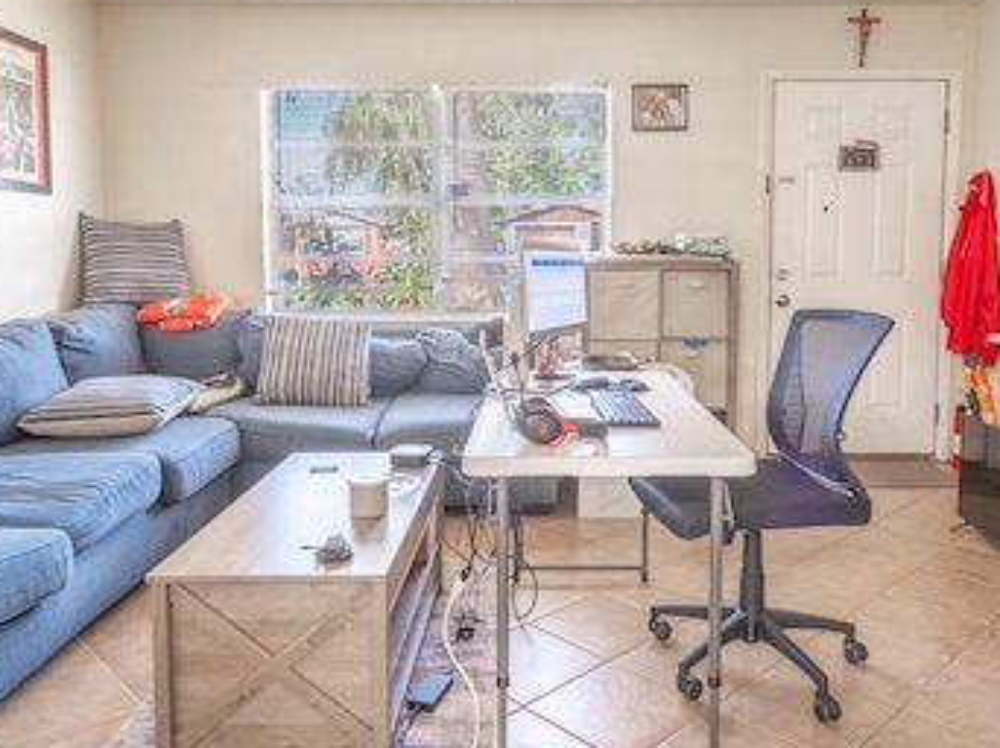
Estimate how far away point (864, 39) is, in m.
4.107
